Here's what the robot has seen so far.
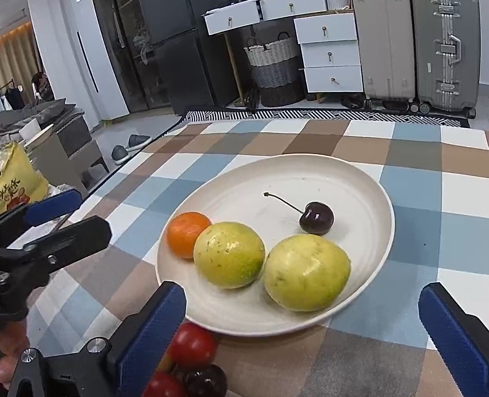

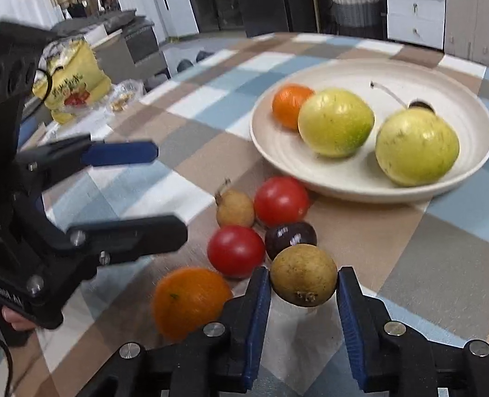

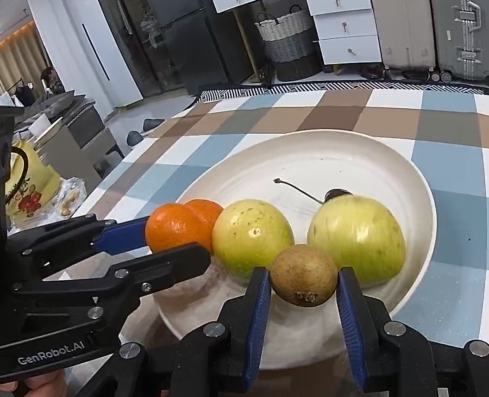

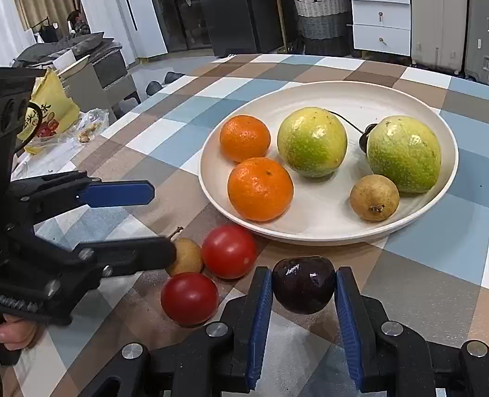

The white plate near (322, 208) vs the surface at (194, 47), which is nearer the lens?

The white plate near (322, 208)

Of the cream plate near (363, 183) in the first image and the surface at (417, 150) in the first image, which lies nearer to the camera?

The cream plate near (363, 183) in the first image

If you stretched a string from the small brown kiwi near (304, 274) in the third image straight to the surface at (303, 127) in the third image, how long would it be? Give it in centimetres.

23.3 cm

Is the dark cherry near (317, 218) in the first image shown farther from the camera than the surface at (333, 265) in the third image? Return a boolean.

True

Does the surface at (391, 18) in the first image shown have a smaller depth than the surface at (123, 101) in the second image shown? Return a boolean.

False

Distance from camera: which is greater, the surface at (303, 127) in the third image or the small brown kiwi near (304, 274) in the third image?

The surface at (303, 127) in the third image

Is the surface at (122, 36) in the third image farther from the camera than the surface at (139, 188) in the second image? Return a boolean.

True

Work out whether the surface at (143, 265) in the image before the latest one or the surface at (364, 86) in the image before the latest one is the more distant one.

The surface at (364, 86) in the image before the latest one

